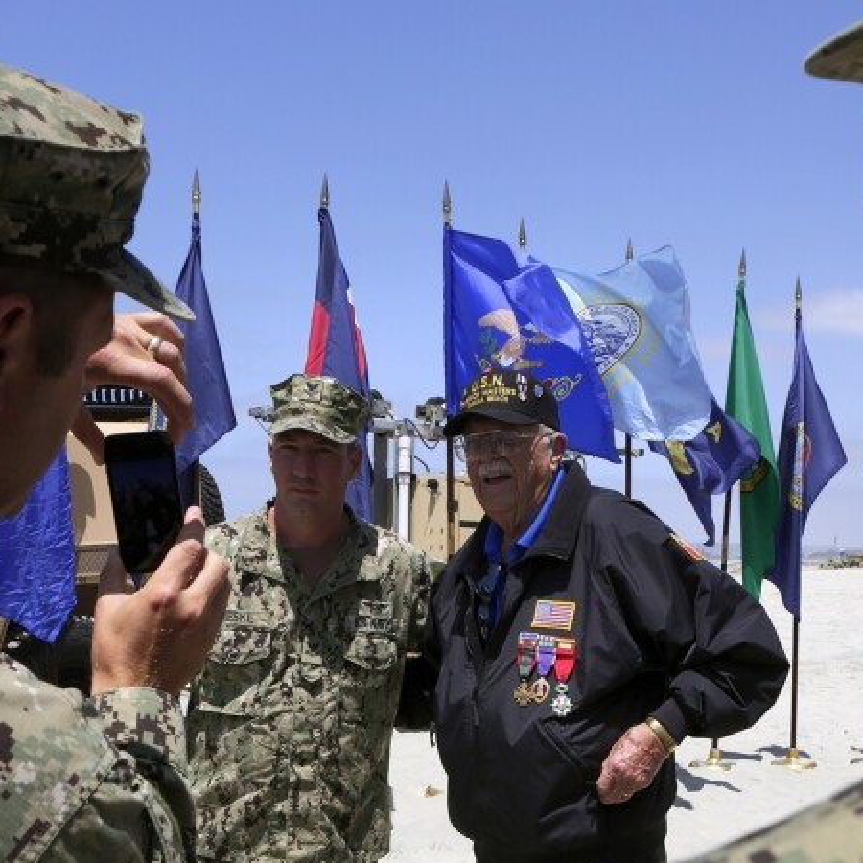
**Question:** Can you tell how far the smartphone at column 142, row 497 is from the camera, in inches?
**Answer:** 49 inches

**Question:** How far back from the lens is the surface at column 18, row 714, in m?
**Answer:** 0.89 meters

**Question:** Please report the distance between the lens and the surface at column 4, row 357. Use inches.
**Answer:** 38 inches

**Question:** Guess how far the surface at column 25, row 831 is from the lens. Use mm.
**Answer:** 877 millimeters

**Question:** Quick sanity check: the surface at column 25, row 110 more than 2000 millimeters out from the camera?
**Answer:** no

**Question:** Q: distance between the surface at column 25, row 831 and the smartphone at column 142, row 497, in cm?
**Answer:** 40 centimeters

